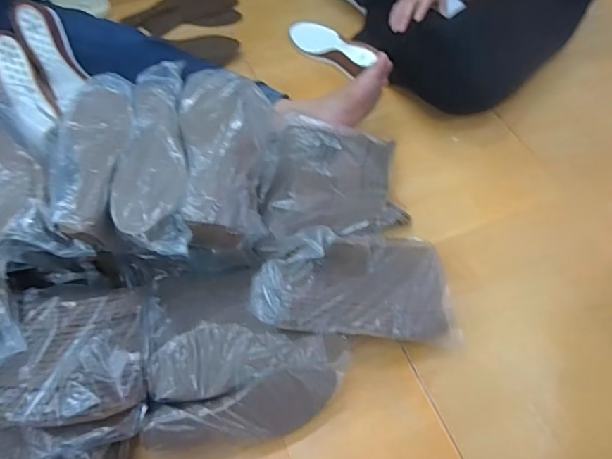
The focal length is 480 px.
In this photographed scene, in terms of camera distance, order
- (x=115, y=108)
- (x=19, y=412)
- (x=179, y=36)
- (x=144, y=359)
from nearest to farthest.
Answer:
1. (x=19, y=412)
2. (x=144, y=359)
3. (x=115, y=108)
4. (x=179, y=36)

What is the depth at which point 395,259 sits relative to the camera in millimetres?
667

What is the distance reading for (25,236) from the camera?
514mm

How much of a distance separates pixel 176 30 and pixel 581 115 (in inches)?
35.27

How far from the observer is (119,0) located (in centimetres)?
118.8

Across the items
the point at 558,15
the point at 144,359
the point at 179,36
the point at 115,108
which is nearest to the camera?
the point at 144,359

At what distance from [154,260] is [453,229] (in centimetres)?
47.7

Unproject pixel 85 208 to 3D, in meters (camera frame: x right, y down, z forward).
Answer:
(-0.242, -0.024, 0.518)

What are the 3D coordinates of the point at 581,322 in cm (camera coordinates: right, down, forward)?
(40.0, 13.6, 69.6)

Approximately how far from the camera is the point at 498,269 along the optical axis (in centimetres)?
75.1

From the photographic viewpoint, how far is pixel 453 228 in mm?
794

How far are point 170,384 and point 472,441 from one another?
38.7 cm

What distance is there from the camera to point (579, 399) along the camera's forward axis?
0.640 meters

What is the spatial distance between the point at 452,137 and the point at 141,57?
0.618 metres

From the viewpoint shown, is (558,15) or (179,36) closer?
(558,15)

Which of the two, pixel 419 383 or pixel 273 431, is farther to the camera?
pixel 419 383

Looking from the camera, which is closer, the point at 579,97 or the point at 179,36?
the point at 579,97

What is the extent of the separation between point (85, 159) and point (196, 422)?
33.3 centimetres

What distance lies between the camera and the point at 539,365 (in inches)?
26.17

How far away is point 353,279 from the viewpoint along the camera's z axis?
631 mm

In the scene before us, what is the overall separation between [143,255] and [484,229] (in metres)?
0.537

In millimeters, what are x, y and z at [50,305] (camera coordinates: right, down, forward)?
(-294, 88, 541)

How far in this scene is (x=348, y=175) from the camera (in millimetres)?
724
